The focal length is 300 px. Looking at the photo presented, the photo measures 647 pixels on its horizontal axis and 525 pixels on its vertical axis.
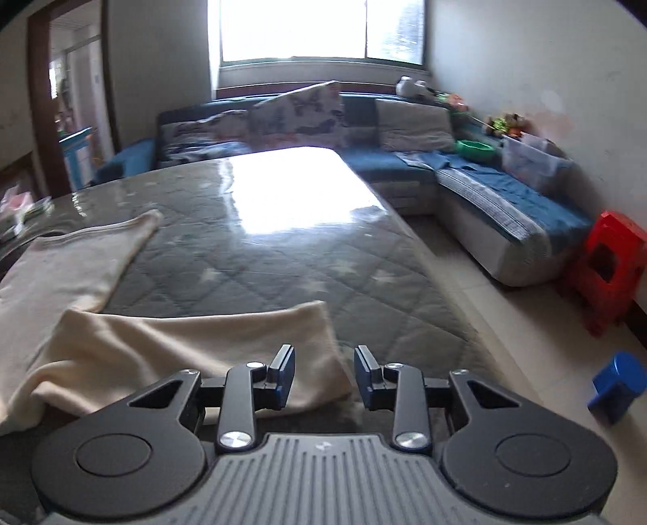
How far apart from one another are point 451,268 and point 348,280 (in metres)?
1.342

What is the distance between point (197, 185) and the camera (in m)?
0.476

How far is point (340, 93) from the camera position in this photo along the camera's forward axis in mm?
1813

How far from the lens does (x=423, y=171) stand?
1598 mm

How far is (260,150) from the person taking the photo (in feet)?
5.968

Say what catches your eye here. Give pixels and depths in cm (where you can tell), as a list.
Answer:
- window (323, 30)
- quilted grey counter (307, 258): 29.9 cm
- blue sofa (409, 170): 159.7 cm

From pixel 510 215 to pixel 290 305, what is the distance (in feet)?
4.249

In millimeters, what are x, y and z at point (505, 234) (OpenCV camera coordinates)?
(822, -208, 1176)

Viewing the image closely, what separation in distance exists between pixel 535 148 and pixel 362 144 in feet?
3.937

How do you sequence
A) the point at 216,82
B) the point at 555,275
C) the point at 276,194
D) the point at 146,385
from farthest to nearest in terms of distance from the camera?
the point at 216,82 → the point at 555,275 → the point at 276,194 → the point at 146,385

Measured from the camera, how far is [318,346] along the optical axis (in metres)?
0.196

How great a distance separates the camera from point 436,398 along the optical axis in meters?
0.086

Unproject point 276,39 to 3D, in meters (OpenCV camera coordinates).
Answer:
(-0.450, -2.266, 2.135)

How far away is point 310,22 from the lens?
2.070 metres

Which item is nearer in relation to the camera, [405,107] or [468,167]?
[468,167]

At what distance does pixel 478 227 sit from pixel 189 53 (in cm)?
221.7

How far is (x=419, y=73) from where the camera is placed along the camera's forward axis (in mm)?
2447
